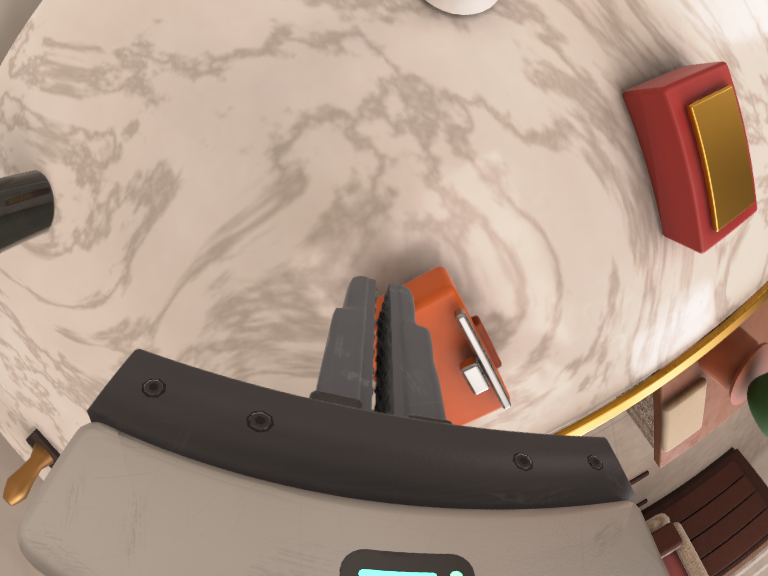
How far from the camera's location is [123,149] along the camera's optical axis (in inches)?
10.50

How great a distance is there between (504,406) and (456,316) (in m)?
0.094

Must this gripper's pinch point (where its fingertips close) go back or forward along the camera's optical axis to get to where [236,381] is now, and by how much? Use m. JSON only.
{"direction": "back", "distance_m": 0.091}

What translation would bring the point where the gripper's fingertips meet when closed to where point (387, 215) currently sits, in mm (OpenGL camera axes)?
(6, 67, -145)

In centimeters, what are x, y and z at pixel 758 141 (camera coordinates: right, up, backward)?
(47.8, 18.7, -24.4)

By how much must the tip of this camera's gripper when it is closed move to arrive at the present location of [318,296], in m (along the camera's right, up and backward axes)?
(-0.058, -0.002, -0.174)

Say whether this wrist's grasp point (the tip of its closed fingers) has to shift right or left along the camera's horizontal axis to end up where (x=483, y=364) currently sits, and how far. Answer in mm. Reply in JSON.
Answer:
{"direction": "right", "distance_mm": 75}

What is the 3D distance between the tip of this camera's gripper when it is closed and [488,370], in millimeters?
137

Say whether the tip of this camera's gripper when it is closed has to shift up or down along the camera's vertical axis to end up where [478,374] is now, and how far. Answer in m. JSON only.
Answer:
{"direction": "down", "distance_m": 0.056}

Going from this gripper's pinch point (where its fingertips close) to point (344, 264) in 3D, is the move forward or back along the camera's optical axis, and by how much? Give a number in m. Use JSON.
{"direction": "forward", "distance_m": 0.162}

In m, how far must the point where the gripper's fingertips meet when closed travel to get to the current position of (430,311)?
0.103

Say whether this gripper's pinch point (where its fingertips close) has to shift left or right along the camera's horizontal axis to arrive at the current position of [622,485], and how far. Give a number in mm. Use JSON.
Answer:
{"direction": "right", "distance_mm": 56}

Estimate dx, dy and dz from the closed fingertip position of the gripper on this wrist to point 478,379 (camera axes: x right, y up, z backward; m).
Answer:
(0.070, -0.060, -0.090)

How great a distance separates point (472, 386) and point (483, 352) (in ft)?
0.086

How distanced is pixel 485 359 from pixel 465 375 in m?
0.019

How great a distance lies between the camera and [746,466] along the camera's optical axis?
5.227 ft

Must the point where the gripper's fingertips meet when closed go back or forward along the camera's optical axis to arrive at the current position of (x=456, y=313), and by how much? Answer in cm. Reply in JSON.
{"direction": "forward", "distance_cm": 8.4}

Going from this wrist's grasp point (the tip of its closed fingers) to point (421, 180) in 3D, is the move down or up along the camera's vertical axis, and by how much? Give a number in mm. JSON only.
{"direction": "up", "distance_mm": 95}

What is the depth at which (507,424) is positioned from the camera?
39.1 centimetres

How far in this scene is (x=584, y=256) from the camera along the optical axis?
310 millimetres
